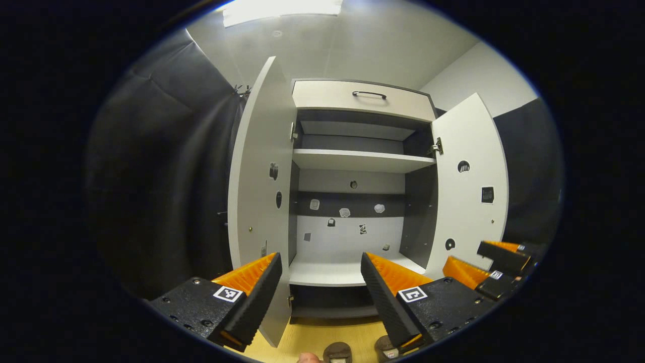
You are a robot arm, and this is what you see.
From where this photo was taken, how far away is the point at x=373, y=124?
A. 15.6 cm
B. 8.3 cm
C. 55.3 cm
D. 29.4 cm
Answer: C. 55.3 cm
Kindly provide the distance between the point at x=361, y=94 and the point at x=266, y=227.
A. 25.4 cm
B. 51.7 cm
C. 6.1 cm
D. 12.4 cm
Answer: B. 51.7 cm
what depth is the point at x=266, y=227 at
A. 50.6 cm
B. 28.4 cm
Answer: B. 28.4 cm
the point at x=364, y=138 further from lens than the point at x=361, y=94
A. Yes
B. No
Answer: A. Yes
